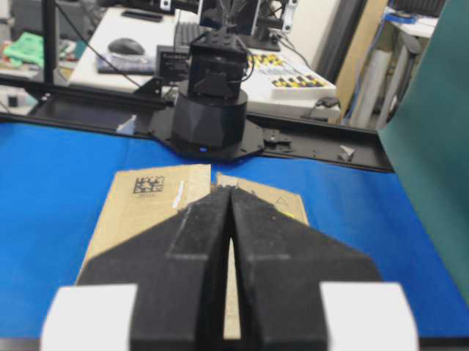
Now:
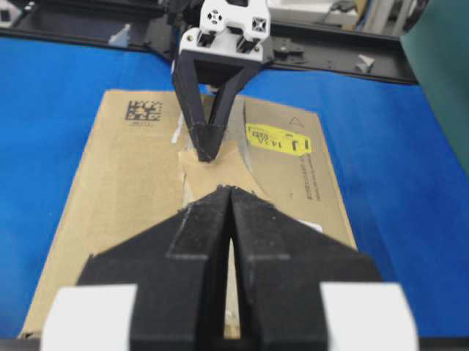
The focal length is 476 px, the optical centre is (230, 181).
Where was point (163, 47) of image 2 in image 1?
[165, 135]
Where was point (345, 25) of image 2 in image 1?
[330, 119]
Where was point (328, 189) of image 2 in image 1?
hidden
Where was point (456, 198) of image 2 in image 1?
[428, 274]
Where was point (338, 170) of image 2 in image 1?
hidden
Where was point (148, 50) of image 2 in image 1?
[151, 137]
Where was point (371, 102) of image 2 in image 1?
[351, 187]
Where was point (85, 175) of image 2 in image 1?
[98, 240]
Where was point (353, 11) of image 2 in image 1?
[336, 106]
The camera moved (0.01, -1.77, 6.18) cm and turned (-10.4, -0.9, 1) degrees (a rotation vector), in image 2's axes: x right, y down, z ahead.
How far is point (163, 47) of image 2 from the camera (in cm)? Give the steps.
Match in image 1: (165, 135)
Lens distortion: small
Corrected for the turn = (165, 135) rotated by (10.4, 0.9, -1) degrees = (169, 47)
Shift in x = 169 − 163 = 6 px, too small to triangulate
Depth by eye ≈ 72.6 cm
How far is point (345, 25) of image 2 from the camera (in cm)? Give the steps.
Match in image 1: (330, 119)
Lens distortion: small
Corrected for the turn = (330, 119) rotated by (10.4, 0.9, -1) degrees = (340, 26)
Shift in x = 340 − 345 = -5 px, too small to triangulate
Depth by eye ≈ 115.1 cm
